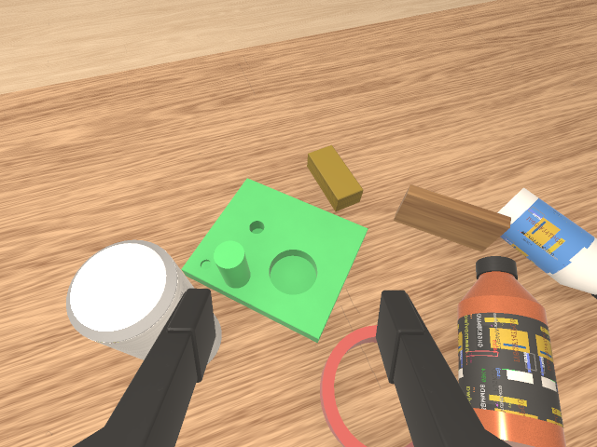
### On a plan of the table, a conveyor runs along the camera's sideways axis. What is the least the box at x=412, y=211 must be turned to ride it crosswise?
roughly 69°

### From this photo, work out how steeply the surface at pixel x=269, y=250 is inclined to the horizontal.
roughly 0°

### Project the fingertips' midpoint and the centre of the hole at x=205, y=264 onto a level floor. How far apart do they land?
roughly 0.12 m

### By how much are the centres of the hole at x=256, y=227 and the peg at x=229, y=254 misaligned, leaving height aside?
roughly 0.05 m

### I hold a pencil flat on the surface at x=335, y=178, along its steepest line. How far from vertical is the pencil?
roughly 90°

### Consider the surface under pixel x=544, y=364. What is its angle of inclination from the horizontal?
roughly 23°

